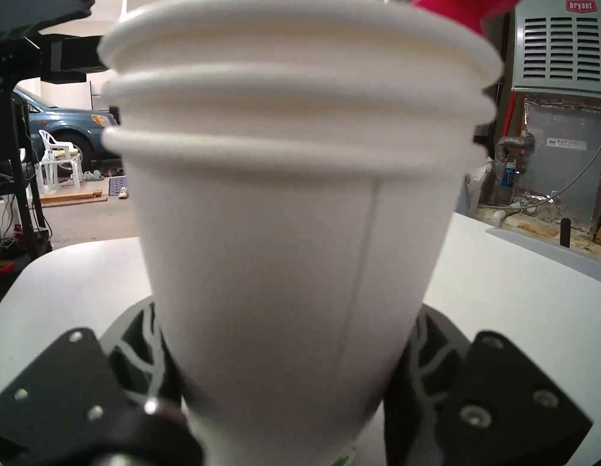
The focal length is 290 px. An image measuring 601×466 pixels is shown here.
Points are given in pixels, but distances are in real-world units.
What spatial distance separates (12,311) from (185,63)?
213mm

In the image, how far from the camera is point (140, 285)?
0.649 ft

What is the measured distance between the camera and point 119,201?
3194mm

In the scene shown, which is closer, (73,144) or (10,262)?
(10,262)

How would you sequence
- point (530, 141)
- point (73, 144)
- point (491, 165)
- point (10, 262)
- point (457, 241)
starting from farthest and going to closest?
point (73, 144) > point (10, 262) > point (491, 165) > point (530, 141) > point (457, 241)

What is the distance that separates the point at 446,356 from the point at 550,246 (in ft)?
0.897

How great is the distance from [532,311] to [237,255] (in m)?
0.221

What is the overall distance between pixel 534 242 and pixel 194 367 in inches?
12.94

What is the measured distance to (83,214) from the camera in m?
2.744

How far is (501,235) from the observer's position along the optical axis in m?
0.302

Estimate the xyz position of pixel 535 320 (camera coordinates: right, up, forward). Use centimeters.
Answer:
(15.3, -5.8, 17.6)

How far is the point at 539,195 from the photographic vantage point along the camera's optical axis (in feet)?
3.515

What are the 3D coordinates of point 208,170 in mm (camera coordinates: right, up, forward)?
(-14, 10, 44)

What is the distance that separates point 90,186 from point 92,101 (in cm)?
281.6

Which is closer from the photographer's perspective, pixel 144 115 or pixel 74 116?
pixel 144 115

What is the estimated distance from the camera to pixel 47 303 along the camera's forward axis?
166mm

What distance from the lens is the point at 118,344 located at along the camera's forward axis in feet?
0.229

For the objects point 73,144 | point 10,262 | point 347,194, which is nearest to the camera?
point 347,194

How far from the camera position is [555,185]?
1.010 metres

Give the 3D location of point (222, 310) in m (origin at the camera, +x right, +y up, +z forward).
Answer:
(-0.014, -0.014, 0.053)

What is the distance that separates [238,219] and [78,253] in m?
0.259

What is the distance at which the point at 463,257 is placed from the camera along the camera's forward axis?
0.259 metres
